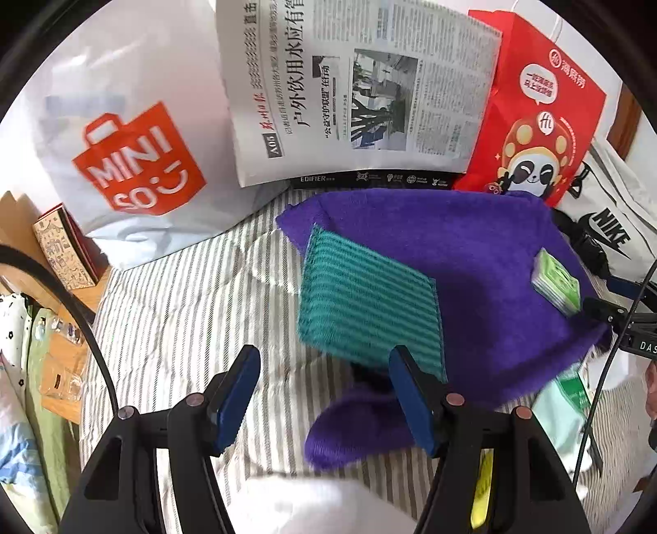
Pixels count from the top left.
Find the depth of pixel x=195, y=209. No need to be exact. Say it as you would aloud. Nineteen centimetres
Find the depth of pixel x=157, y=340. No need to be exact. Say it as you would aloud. Eighteen centimetres
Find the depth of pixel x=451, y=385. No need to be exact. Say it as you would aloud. Sixteen centimetres
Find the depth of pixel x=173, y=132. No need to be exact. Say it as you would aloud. Twelve centimetres
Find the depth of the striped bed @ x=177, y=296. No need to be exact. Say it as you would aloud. Twenty-one centimetres
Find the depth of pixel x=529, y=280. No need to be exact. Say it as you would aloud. Twenty-two centimetres
